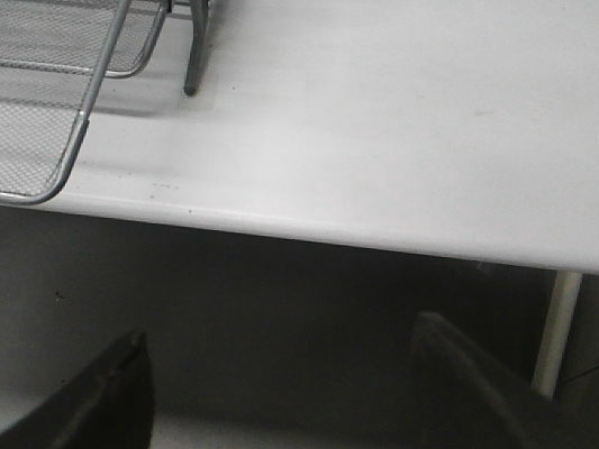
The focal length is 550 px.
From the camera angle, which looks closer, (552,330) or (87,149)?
(87,149)

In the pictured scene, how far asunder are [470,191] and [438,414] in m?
0.351

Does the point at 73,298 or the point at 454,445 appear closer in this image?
the point at 454,445

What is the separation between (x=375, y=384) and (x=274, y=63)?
79.7 cm

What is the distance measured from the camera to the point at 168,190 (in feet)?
1.386

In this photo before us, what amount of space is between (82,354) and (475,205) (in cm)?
94.9

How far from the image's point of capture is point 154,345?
113.7 cm

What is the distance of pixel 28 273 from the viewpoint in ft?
3.928

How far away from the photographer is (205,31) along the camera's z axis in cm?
48.0

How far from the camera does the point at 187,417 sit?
1074 millimetres

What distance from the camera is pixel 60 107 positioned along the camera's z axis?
1.491 feet

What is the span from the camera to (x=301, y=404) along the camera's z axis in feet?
3.577

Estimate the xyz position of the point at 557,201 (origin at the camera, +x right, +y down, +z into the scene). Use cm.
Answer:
(19.5, -1.8, 43.0)

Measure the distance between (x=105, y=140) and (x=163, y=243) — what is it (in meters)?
0.807

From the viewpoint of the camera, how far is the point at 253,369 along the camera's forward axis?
111.8cm

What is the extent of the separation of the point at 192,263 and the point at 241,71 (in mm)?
784

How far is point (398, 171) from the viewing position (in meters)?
0.437

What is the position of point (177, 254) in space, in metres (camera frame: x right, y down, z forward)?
(-0.271, 0.066, 1.215)

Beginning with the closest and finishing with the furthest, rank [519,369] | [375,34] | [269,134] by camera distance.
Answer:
[269,134]
[375,34]
[519,369]

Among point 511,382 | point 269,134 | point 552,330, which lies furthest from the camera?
point 552,330

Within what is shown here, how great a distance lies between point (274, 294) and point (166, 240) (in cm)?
27.3

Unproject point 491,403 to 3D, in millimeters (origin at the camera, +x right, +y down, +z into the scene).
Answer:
(27, 25, 80)
